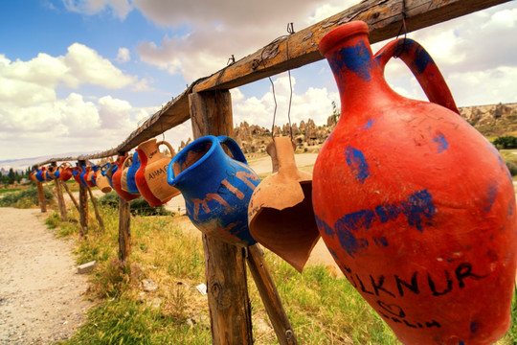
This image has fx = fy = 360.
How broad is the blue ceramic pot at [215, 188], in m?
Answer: Somewhere near 0.130 metres.
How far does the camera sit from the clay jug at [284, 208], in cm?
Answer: Depth: 56.5 centimetres.
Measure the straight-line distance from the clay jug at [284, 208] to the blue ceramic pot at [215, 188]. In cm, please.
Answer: About 13.1 centimetres.
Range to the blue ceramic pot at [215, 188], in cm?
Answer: Its depth is about 62.0 centimetres.
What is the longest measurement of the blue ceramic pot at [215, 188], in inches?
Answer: Best guess, 7.8 inches.
